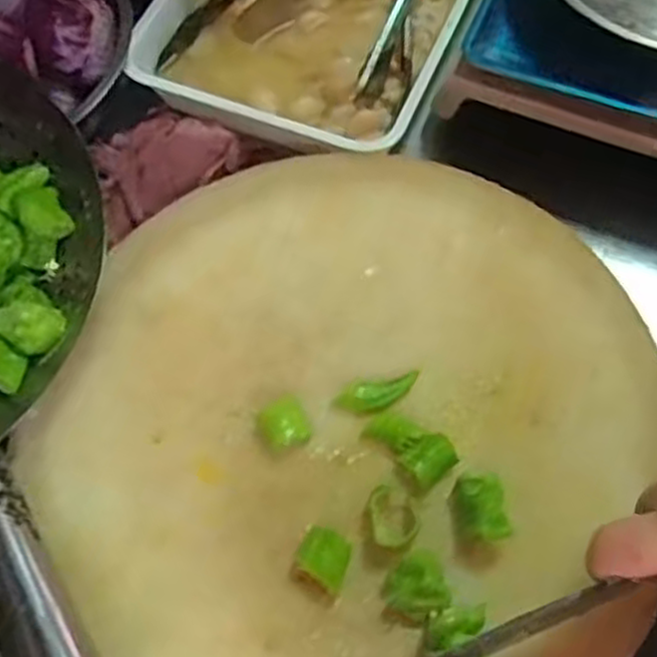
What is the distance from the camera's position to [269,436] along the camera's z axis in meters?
0.491

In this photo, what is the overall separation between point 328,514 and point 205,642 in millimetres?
100

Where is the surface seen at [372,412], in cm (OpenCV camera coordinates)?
(2.9, 5.5, 50.6)

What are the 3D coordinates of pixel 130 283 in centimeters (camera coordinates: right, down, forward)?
(-13.1, -3.0, 53.4)

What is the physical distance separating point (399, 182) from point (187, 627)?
31.9cm

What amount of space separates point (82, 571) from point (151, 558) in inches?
1.52

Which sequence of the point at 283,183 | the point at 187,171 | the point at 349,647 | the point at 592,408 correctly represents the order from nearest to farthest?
the point at 349,647, the point at 592,408, the point at 283,183, the point at 187,171

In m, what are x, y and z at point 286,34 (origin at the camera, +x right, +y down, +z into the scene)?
(-0.035, -0.254, 0.681)

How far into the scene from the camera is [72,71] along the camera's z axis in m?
0.599

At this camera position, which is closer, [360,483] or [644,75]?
[360,483]

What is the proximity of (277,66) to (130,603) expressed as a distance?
1.452 ft

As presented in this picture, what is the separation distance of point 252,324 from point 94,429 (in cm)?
12.1

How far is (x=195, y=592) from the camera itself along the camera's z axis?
0.463 metres

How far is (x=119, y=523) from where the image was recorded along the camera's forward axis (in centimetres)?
48.3

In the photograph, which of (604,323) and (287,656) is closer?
(287,656)

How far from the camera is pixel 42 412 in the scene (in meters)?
0.515

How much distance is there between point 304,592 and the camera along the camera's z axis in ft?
1.503

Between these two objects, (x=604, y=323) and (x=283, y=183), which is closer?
(x=604, y=323)

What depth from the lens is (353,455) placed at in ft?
1.625

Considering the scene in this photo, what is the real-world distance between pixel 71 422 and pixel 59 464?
0.087 feet

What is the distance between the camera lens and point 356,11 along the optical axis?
680 mm

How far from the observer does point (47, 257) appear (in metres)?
0.534

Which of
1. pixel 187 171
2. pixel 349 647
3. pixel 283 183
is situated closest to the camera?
pixel 349 647
